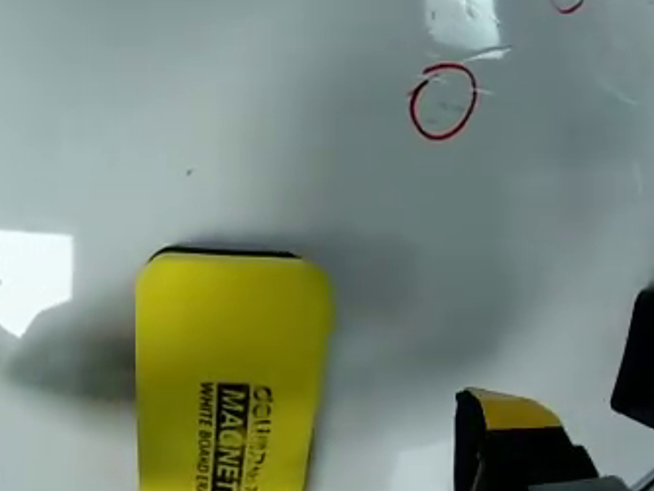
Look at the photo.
Of the point at (560,44) and the point at (185,474), the one nearer the lens is the point at (185,474).
Along the camera's viewing axis, the point at (562,199) is 6.5 inches out.
The point at (425,218) has a depth from the camera of 5.6 inches.
The point at (425,218) lies at a distance from the point at (562,199) of about 3.1 inches.
Seen from the camera, the point at (376,134) lies at a depth of 5.3 inches.
The image puts the point at (499,38) at a depth of 5.9 inches.
The z-distance from the camera to the point at (128,484) is 4.7 inches.
